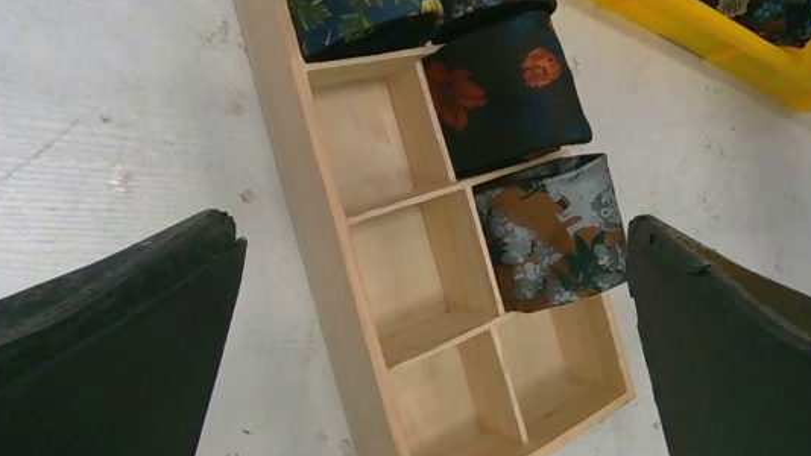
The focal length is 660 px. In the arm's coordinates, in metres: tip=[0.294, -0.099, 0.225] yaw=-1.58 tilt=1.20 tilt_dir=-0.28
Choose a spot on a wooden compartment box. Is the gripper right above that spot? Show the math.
Wooden compartment box: pixel (476, 382)
Spot straight below the gripper: (200, 267)
Error right in the image ≈ 0.159 m
Error up in the image ≈ -0.061 m
Image right, in the arm's axes = (cos(yaw), sin(yaw)) = (cos(-1.58), sin(-1.58)) = (-0.009, -1.000)
Image up, in the arm's axes = (-sin(yaw), cos(yaw)) = (1.000, -0.009)
Move = error right × image right + error up × image up = 0.159 × (-0.009, -1.000) + (-0.061) × (1.000, -0.009) = (-0.062, -0.158) m
Target = tip + move = (0.294, -0.099) + (-0.062, -0.158) = (0.232, -0.257) m
Length of the move = √((-0.062)² + (-0.158)²) = 0.170 m
Lined up (within 0.02 m)? 0.170 ≥ 0.02, so no
